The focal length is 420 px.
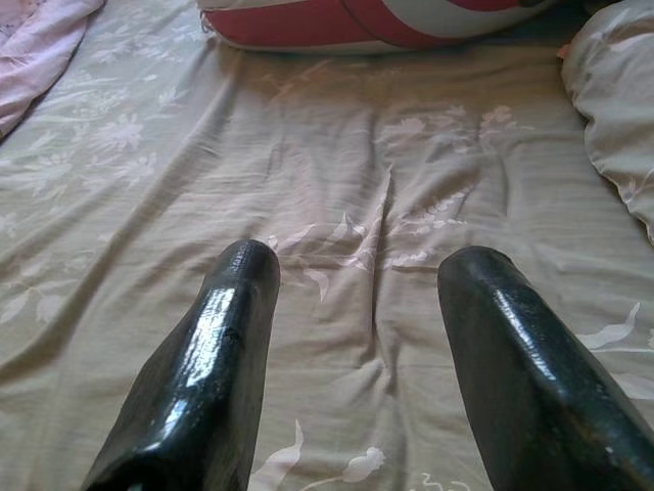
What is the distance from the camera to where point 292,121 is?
0.566 metres

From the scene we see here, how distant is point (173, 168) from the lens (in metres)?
0.516

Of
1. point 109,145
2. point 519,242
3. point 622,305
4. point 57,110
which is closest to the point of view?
point 622,305

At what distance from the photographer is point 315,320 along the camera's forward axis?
0.356 metres

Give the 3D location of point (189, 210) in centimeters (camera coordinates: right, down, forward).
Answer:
(-15.5, -4.1, 46.4)

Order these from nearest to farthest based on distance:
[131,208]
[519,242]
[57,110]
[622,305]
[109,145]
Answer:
[622,305] < [519,242] < [131,208] < [109,145] < [57,110]

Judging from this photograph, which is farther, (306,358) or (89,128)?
(89,128)

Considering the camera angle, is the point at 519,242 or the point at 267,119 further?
the point at 267,119

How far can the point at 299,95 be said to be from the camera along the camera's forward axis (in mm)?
607

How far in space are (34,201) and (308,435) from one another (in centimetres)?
44.9

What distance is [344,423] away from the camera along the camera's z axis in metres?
0.297

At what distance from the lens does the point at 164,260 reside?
0.418 metres

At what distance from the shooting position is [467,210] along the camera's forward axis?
0.425 meters

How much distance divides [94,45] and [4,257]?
54.5 centimetres

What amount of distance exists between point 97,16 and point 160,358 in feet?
3.542

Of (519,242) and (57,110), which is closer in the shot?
(519,242)

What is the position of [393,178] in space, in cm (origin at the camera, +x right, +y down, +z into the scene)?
(7.6, -7.7, 46.9)

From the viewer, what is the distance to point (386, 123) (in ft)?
1.778

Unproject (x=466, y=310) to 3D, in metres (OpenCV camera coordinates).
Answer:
(0.030, 0.014, 0.088)

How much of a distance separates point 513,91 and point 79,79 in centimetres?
70.7

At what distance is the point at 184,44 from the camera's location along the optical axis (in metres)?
0.763

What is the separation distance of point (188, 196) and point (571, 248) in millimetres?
406

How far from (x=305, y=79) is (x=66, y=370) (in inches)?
19.63
